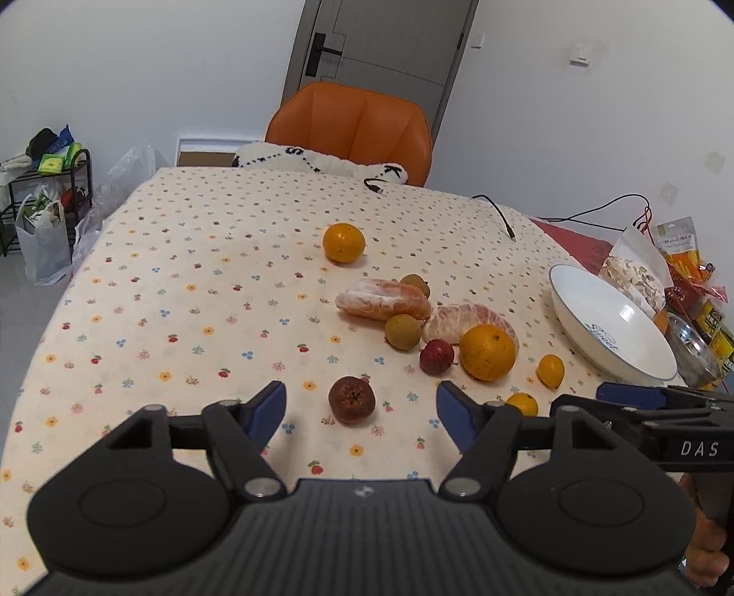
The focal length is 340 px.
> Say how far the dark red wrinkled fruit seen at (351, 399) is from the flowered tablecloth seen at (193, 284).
Approx. 15.8 centimetres
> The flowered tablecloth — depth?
Approx. 24.4 centimetres
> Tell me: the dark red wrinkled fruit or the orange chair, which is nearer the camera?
The dark red wrinkled fruit
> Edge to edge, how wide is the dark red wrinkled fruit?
Approx. 2.5 centimetres
